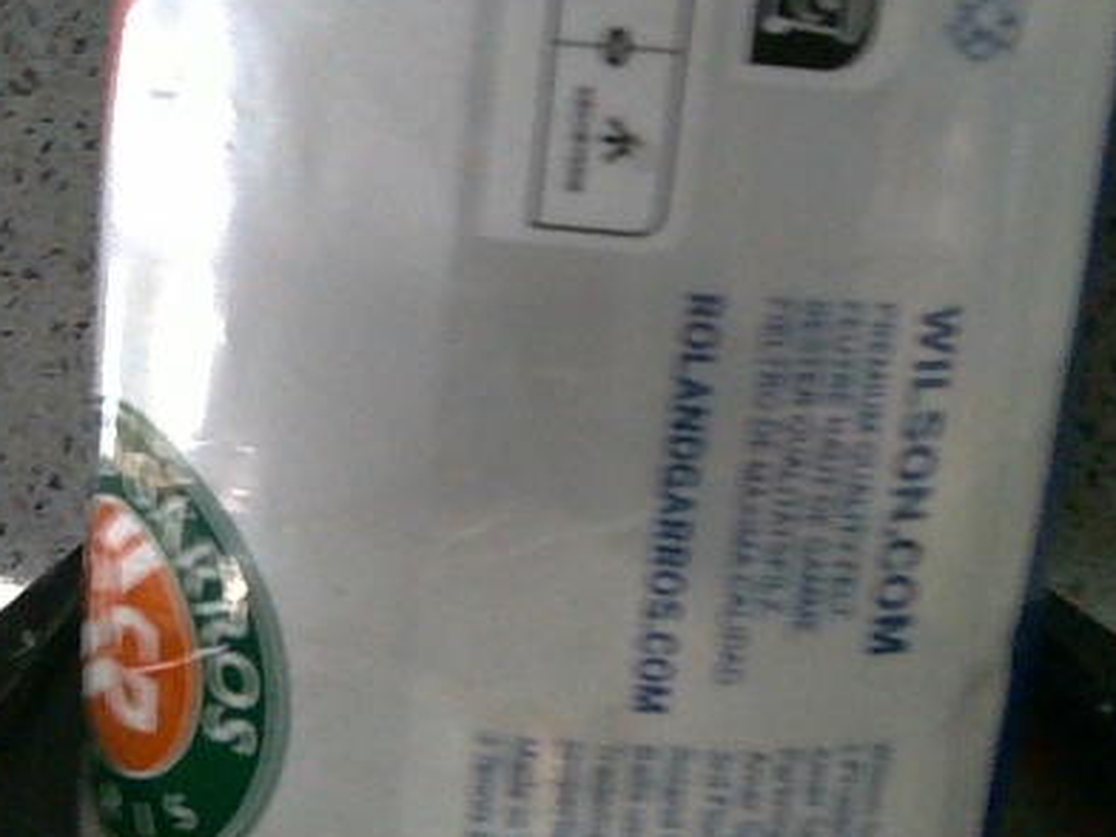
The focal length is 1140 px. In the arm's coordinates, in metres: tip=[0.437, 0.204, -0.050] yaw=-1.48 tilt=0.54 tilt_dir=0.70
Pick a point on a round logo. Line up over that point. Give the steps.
Round logo: at (186, 676)
Where the gripper would land: (508, 572)
Offset right in the picture ≈ -0.013 m
Offset up in the picture ≈ 0.002 m
Picture right, in the arm's axes = (cos(yaw), sin(yaw)) = (cos(-1.48), sin(-1.48)) = (0.091, -0.996)
Picture up, in the arm's axes = (-sin(yaw), cos(yaw)) = (0.996, 0.091)
Move = offset right × picture right + offset up × picture up = -0.013 × (0.091, -0.996) + 0.002 × (0.996, 0.091) = (0.001, 0.013) m
Target = tip + move = (0.437, 0.204) + (0.001, 0.013) = (0.438, 0.217) m
Length of the move = √(0.001² + 0.013²) = 0.013 m
Lined up already (within 0.02 m)? 0.013 < 0.02, so yes
